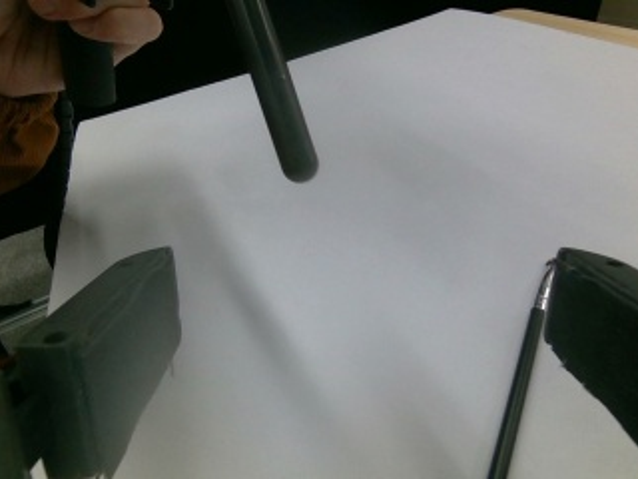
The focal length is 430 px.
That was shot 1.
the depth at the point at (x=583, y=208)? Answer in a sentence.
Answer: From the viewpoint of this photo, the point at (x=583, y=208) is 23cm away.
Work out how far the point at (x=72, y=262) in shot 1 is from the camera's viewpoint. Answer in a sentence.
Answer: Measured from the camera, the point at (x=72, y=262) in shot 1 is 28cm away.
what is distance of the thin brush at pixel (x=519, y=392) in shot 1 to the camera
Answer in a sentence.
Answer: The camera depth at the thin brush at pixel (x=519, y=392) in shot 1 is 16cm.
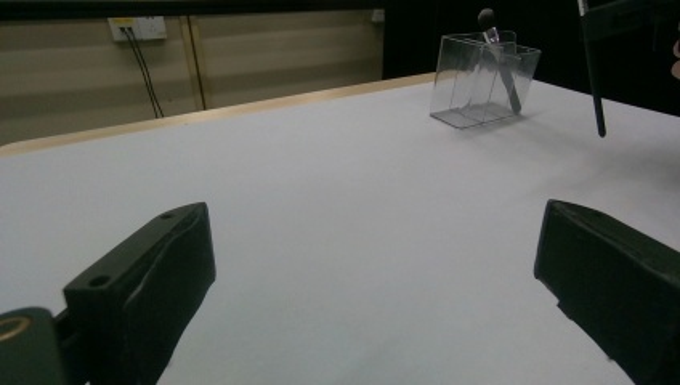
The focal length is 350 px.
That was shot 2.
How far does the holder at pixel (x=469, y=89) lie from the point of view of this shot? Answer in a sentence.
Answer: The holder at pixel (x=469, y=89) appears at a camera distance of 41cm.
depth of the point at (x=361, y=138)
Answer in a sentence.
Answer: Along the camera's viewing axis, the point at (x=361, y=138) is 40cm out.
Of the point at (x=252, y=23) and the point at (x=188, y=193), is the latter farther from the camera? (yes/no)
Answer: no
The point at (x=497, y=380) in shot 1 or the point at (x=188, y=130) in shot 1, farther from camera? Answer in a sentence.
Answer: Checking the point at (x=497, y=380) in shot 1 against the point at (x=188, y=130) in shot 1, the farther from the camera turns out to be the point at (x=188, y=130) in shot 1.
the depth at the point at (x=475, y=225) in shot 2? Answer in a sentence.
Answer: The point at (x=475, y=225) in shot 2 is at a depth of 27cm.
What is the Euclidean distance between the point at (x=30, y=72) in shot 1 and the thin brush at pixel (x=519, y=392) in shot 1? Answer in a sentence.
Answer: Taking depth into account, the point at (x=30, y=72) in shot 1 and the thin brush at pixel (x=519, y=392) in shot 1 are 28cm apart.
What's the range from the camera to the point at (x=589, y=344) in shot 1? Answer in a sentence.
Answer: The camera's distance to the point at (x=589, y=344) in shot 1 comes out to 8cm.
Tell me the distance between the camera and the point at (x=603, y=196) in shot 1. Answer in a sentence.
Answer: Along the camera's viewing axis, the point at (x=603, y=196) in shot 1 is 24cm out.
